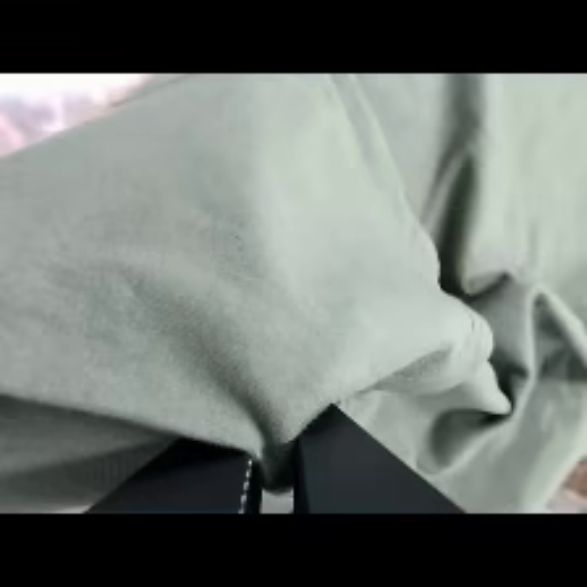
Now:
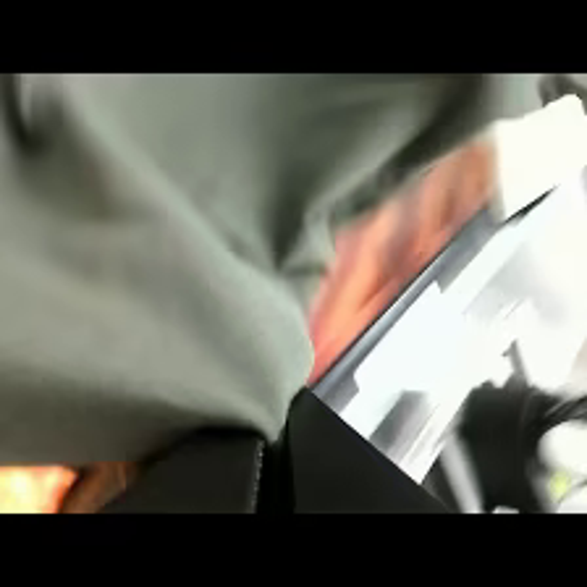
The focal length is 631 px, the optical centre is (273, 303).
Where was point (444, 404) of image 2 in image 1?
out of view
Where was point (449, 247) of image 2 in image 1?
out of view
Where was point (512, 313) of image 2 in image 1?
out of view
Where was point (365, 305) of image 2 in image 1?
out of view
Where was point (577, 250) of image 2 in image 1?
out of view
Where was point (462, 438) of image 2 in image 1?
out of view
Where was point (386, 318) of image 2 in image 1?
out of view
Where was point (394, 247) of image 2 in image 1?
out of view
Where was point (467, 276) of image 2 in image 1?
out of view
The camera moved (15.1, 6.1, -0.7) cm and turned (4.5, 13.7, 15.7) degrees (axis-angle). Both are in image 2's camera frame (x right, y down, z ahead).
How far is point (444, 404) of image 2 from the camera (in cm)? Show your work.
Match in image 1: out of view, so can't triangulate
Depth by eye ≈ 67.0 cm
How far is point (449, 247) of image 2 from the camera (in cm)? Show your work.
Match in image 1: out of view, so can't triangulate
Depth by eye ≈ 71.5 cm
